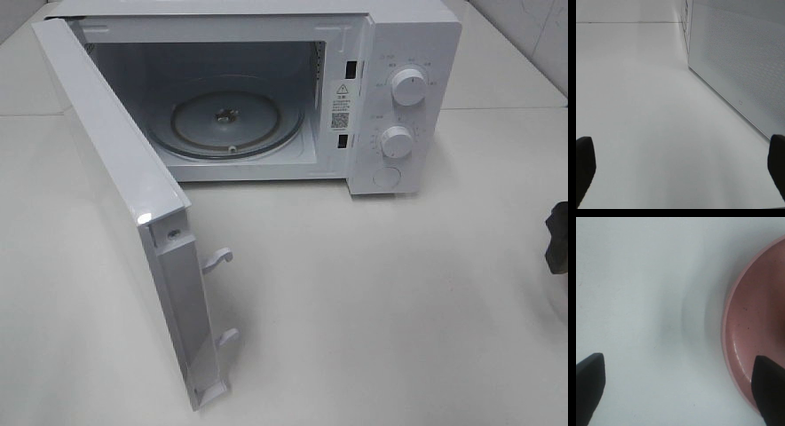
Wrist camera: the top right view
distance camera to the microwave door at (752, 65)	359 millimetres
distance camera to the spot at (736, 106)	427 millimetres
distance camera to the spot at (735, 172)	367 millimetres
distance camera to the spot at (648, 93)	476 millimetres
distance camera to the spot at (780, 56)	310 millimetres
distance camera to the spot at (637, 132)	418 millimetres
